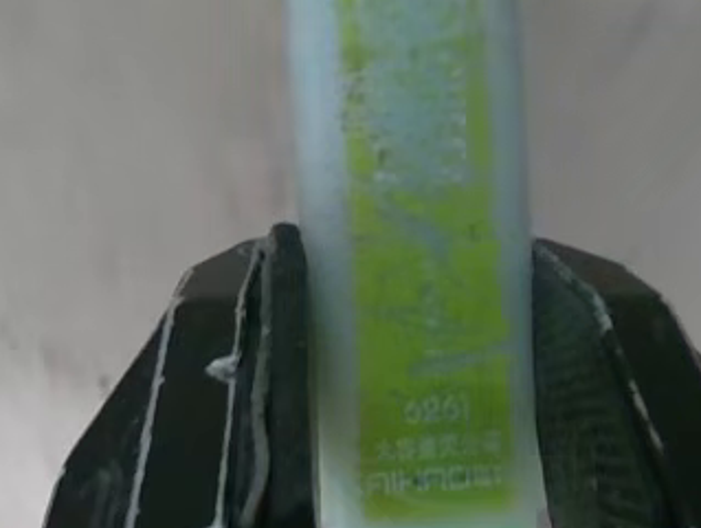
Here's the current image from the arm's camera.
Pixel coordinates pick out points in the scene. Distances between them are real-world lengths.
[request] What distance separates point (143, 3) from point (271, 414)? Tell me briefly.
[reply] Measured in 3D, the distance from point (143, 3) to point (271, 414) is 55mm.
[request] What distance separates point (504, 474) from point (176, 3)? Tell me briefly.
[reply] Measured in 3D, the distance from point (504, 474) to point (176, 3) is 63mm.
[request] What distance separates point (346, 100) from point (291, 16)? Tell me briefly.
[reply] Measured in 3D, the distance from point (346, 100) to point (291, 16) is 10mm.
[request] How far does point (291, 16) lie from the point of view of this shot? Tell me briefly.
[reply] The distance from the camera to point (291, 16) is 84mm.
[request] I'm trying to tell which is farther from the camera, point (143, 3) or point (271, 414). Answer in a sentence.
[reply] Comparing how far point (143, 3) and point (271, 414) are from the camera, the farther is point (143, 3).
